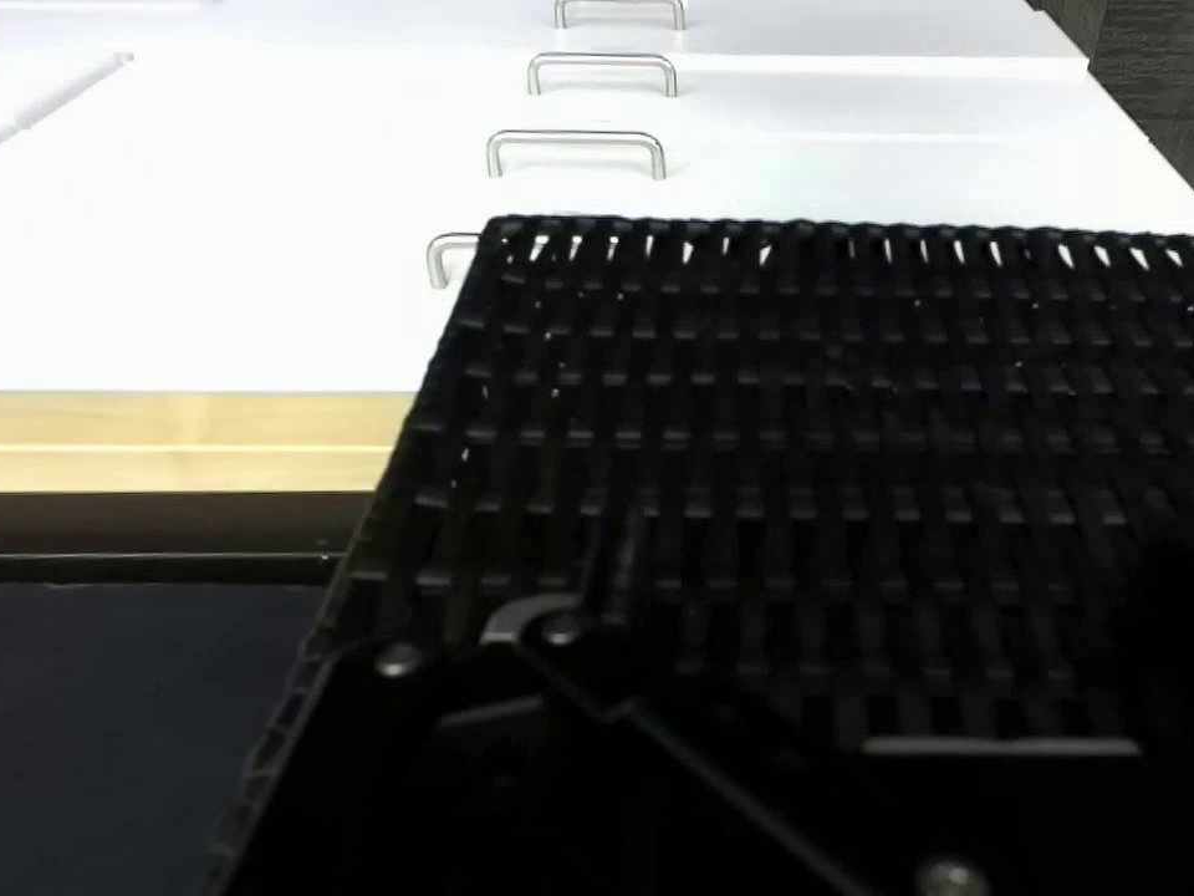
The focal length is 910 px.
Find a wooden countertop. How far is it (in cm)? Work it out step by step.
Location: (174, 437)
Edges: (167, 393), (167, 493)
Size in the image = 493 - 393 = 100 px
True size ≈ 4.1 cm
Depth = focal length * true size / size in the image = 910 * 4.1 / 100 = 37.3 cm
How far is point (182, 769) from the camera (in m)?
0.306
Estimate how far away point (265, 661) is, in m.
0.338
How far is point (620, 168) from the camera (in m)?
0.586
